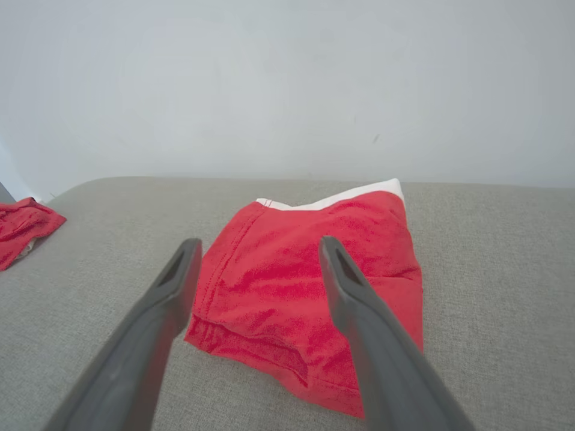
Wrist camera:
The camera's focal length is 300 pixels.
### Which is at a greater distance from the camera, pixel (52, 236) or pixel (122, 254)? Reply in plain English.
Pixel (52, 236) is farther.

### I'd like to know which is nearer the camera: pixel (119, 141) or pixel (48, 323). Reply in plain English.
Pixel (48, 323) sits closer.

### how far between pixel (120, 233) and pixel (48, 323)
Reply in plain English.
Around 5.2 inches, point to point.

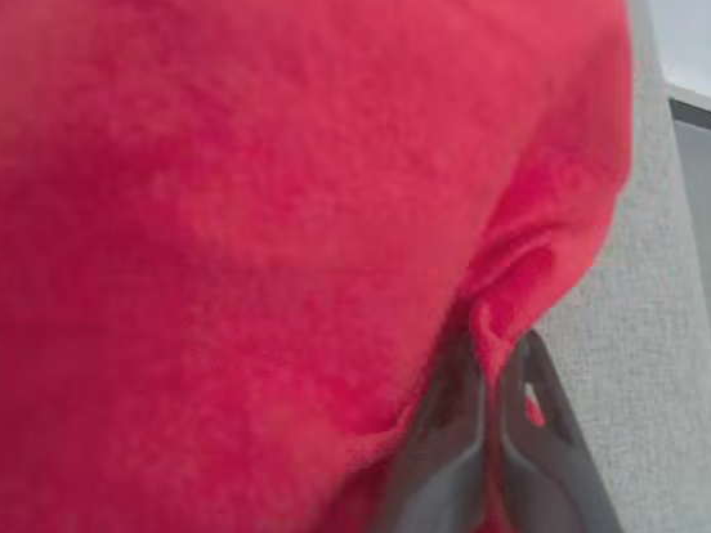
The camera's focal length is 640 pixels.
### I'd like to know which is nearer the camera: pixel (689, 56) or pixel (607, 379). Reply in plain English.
Pixel (607, 379) sits closer.

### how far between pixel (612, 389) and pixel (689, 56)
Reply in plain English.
Around 20.6 inches, point to point.

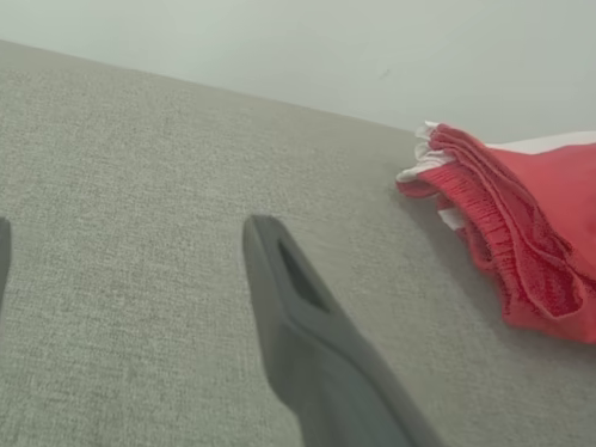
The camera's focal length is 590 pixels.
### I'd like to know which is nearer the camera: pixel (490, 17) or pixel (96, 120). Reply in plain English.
Pixel (96, 120) sits closer.

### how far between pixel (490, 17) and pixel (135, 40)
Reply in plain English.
Around 14.0 inches, point to point.

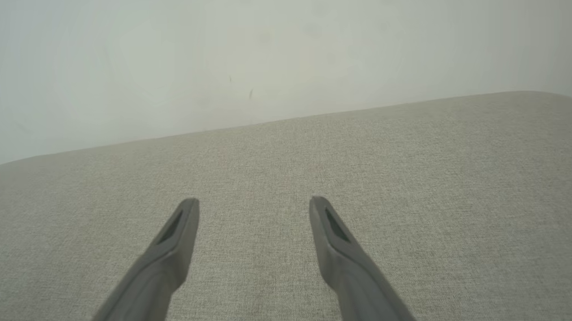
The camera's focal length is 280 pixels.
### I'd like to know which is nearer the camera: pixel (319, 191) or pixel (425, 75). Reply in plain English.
Pixel (319, 191) sits closer.

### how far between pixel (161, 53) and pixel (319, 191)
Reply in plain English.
Around 17.8 inches, point to point.

